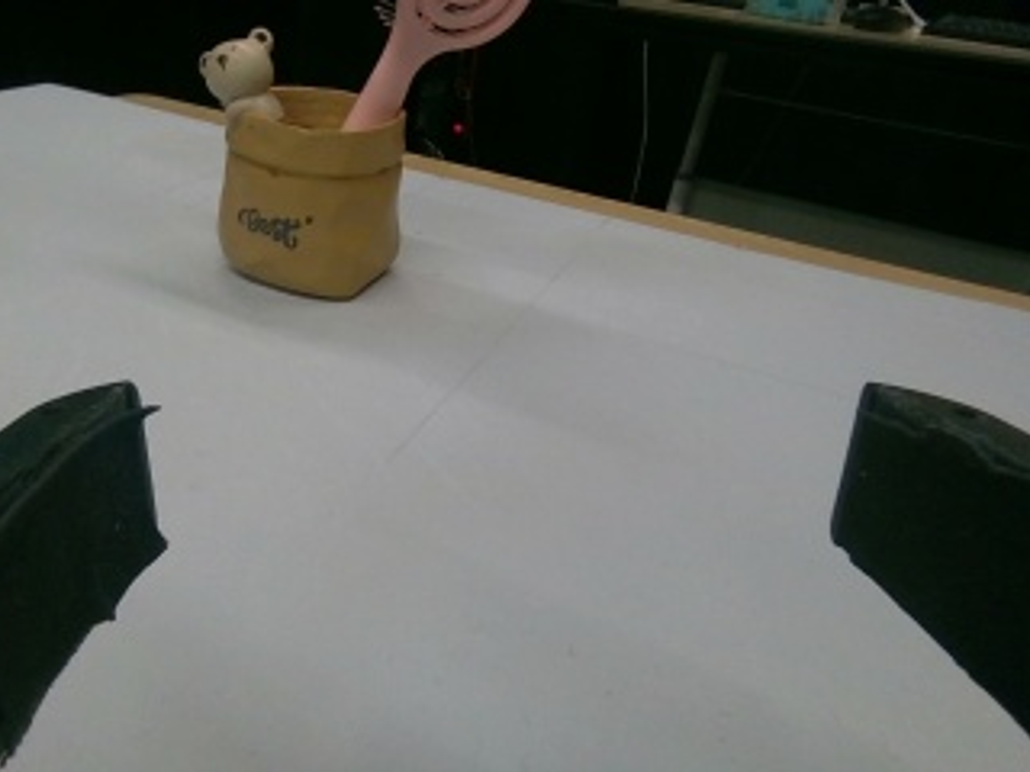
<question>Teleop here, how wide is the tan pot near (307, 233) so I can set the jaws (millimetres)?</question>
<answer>Maybe 75 millimetres.</answer>
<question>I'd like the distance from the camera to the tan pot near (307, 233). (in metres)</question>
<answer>I'd say 0.30 metres.</answer>
